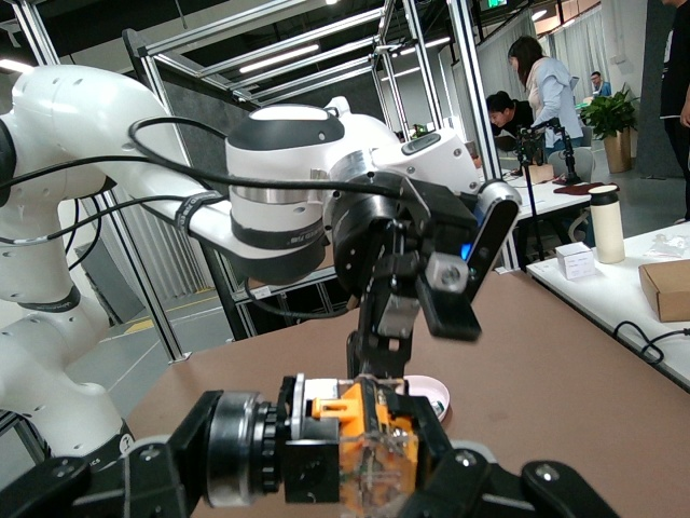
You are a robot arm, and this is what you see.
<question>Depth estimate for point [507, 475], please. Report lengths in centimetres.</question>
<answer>11.0 centimetres</answer>
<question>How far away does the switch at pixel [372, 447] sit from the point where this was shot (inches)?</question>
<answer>4.9 inches</answer>
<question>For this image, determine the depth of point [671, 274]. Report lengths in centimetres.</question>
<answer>87.9 centimetres</answer>
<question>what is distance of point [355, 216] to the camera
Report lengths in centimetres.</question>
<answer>34.5 centimetres</answer>
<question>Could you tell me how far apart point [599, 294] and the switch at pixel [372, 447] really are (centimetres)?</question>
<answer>108.9 centimetres</answer>
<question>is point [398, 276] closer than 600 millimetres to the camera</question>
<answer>yes</answer>
